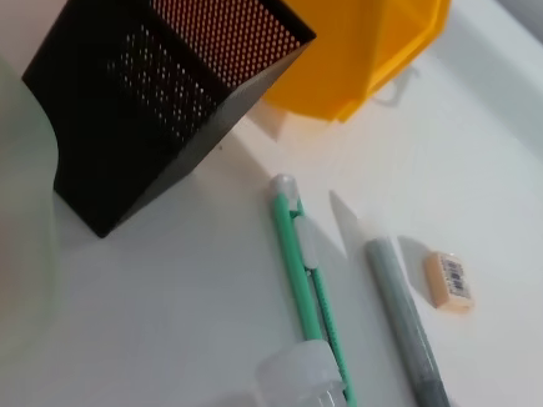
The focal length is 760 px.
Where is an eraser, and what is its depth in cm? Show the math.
Position in the image: (450, 290)
Edge pixels: (440, 253), (455, 311)
Size in pixels = √((455 − 440)² + (311 − 253)²) = 60 px
Actual size ≈ 3.3 cm
Distance = focal length × actual size ÷ size in pixels = 760 × 3.3 ÷ 60 = 41.8 cm
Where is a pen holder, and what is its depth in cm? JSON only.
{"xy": [170, 38], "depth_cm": 27.5}
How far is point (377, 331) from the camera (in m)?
0.394
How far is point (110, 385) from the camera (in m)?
0.297
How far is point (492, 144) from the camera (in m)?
0.588
